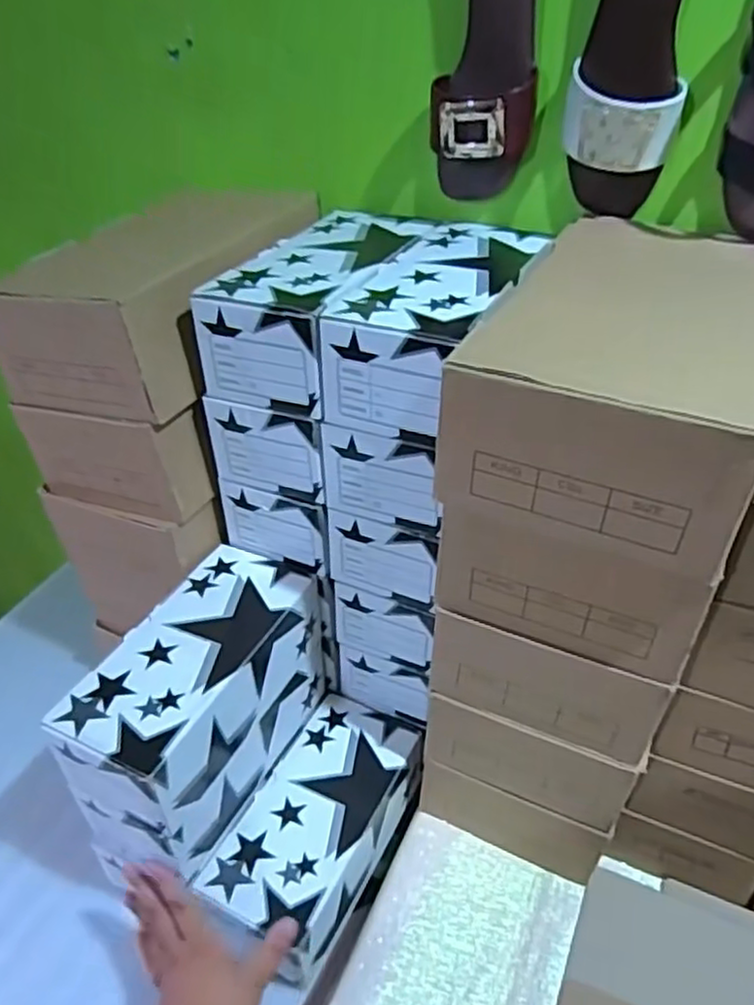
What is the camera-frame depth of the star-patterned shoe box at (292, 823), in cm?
75.7
